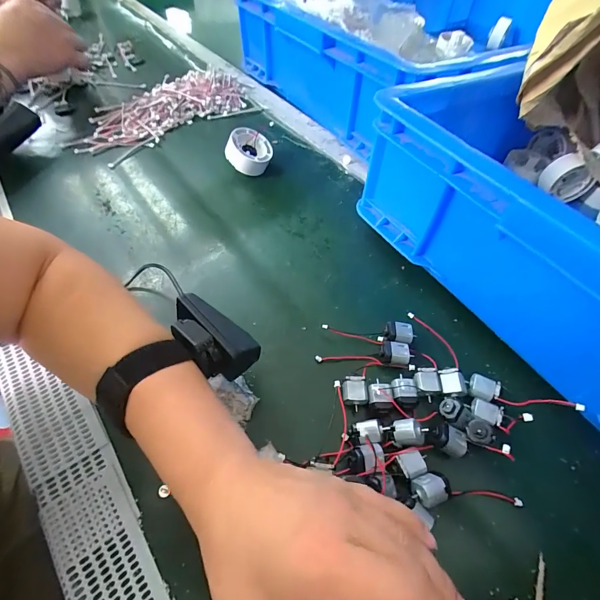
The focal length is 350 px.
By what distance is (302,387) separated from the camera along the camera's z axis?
0.294m

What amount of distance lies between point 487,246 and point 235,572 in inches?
10.59

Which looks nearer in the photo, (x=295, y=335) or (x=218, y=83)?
(x=295, y=335)

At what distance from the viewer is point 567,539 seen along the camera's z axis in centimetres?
23.3

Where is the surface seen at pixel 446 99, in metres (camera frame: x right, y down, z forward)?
(0.135, -0.184, 0.318)

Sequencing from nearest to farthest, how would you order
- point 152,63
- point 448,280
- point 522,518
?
point 522,518 → point 448,280 → point 152,63

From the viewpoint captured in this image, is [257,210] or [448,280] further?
[257,210]

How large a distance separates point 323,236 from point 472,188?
0.170m

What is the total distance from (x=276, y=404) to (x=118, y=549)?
5.46 inches

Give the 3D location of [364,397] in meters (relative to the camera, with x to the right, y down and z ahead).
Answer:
(0.051, 0.077, 0.273)

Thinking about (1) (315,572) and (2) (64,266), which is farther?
(2) (64,266)

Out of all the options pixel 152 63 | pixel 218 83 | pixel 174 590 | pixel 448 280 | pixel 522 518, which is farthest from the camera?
pixel 152 63

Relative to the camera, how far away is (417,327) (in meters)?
0.310

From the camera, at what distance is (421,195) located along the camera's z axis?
0.305m

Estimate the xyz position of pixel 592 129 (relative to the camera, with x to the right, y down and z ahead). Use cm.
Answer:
(33.6, -19.6, 39.8)

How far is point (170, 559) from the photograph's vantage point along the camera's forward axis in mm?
223

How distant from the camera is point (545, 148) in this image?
0.443 meters

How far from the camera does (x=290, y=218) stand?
412mm

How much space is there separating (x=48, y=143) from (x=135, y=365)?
1.391 feet

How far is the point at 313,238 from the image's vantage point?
0.391 metres

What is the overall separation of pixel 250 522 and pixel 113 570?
13.1 cm

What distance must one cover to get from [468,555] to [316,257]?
0.278 m

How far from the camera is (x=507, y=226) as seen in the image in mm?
232
